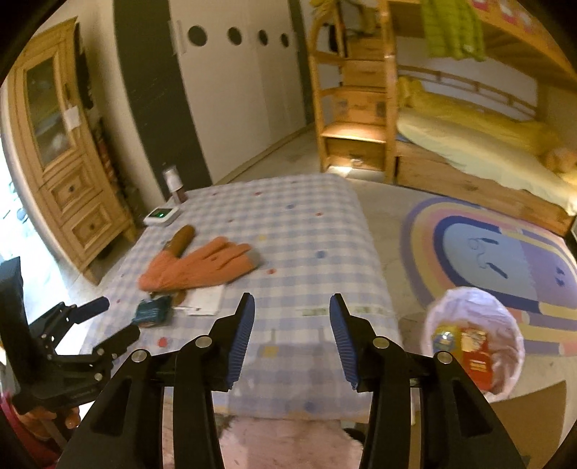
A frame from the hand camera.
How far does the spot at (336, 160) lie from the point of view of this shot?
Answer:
1.475 m
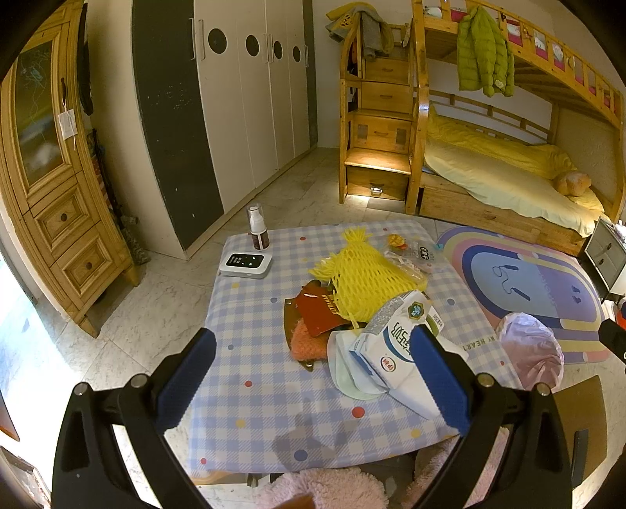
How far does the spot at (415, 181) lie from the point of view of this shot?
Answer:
1.261 m
